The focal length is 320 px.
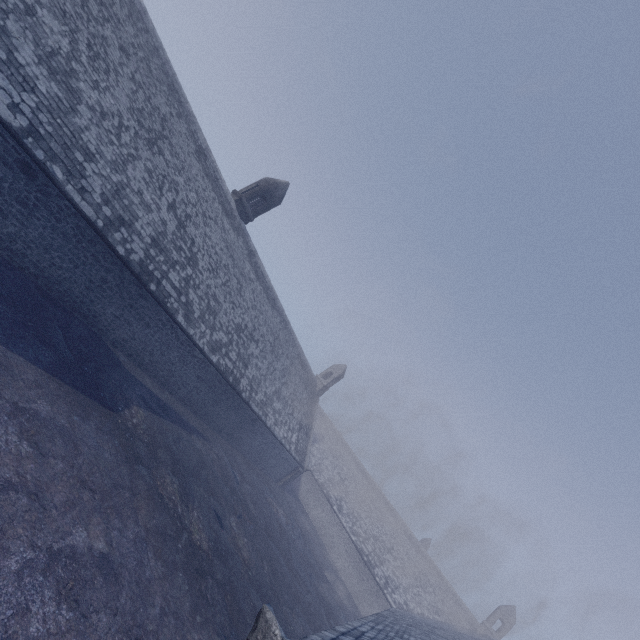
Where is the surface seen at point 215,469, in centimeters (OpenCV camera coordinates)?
(-565, 808, 1730)

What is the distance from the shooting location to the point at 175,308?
1520 centimetres

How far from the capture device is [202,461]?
639 inches

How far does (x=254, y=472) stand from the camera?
83.1ft

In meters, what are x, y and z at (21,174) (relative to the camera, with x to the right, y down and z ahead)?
(-9.15, -4.46, 9.80)

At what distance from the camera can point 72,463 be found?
790cm

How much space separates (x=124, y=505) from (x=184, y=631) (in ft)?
11.2

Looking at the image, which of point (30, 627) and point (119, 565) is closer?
point (30, 627)

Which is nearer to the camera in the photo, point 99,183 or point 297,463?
point 99,183

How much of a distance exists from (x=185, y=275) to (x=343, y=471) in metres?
36.9

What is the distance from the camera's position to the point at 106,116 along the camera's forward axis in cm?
1185

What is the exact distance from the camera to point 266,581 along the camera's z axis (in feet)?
47.8

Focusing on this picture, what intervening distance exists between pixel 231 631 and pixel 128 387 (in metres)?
9.31

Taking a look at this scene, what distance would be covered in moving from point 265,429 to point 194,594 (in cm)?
1584

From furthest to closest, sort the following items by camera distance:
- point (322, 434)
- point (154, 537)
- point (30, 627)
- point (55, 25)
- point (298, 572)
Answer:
point (322, 434) → point (298, 572) → point (55, 25) → point (154, 537) → point (30, 627)

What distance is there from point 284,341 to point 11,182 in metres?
20.4

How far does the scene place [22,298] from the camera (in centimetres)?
1018

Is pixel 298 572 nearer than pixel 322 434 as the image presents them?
Yes

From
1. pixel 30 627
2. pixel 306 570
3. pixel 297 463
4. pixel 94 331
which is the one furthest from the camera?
pixel 297 463

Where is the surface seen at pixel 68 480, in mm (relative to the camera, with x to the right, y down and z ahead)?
(-5861, 3740, 7457)

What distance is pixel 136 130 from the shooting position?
43.2ft

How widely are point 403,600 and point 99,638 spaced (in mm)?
36269

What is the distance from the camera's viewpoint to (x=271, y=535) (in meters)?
19.5
